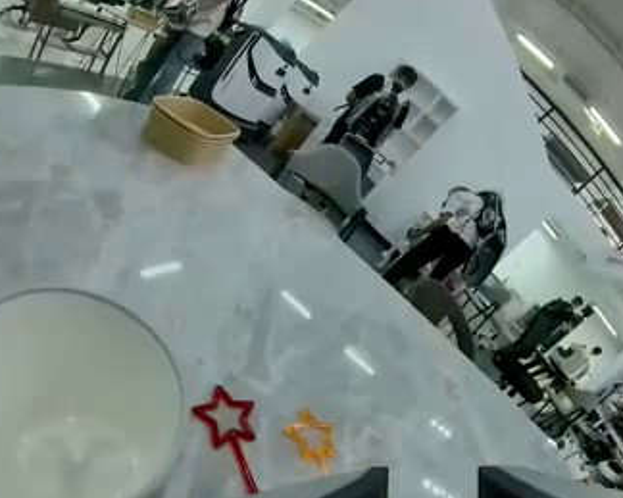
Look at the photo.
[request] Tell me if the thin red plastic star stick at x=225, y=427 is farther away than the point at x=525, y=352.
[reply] No.
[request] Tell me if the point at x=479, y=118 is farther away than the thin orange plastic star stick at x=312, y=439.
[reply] Yes.
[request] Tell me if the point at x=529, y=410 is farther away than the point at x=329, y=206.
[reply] Yes.
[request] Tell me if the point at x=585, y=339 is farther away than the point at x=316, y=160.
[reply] Yes.
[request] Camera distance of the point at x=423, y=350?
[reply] 0.44 m.
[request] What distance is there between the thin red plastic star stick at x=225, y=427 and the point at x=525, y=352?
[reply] 2.61 m.
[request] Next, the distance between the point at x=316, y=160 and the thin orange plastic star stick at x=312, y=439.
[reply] 1.59 m.
